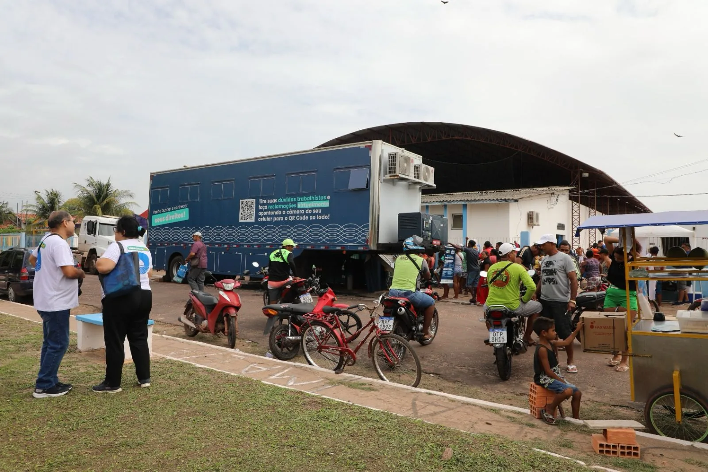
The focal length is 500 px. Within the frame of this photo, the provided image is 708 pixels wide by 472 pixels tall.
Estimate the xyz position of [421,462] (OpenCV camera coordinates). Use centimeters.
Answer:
(44, 147, 326)

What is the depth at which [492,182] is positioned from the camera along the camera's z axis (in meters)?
34.6

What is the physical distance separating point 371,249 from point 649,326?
834 cm

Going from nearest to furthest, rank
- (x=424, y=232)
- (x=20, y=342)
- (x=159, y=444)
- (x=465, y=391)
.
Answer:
1. (x=159, y=444)
2. (x=465, y=391)
3. (x=20, y=342)
4. (x=424, y=232)

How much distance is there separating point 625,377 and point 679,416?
220cm

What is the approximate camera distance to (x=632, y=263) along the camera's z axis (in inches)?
176

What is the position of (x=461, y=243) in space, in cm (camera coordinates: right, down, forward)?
(571, 39, 2677)

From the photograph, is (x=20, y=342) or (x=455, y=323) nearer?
(x=20, y=342)

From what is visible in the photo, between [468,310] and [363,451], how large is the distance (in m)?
8.35

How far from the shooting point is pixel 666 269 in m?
4.92

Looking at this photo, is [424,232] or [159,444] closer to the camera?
[159,444]

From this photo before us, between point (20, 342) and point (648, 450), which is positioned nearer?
point (648, 450)

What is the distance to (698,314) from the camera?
177 inches

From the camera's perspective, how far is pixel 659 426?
4070 millimetres

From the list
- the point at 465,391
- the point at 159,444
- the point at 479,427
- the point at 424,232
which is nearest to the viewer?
the point at 159,444

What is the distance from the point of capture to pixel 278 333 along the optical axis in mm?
6562

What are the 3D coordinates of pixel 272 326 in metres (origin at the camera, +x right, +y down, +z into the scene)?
(-1.08, 1.19, 6.66)

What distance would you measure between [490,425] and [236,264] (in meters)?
12.2

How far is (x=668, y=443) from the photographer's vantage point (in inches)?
150

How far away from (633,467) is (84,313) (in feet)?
34.4

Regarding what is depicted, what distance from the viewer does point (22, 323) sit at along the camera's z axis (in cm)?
837

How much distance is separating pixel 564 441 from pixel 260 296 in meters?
10.3

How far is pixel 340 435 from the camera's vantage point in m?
3.70
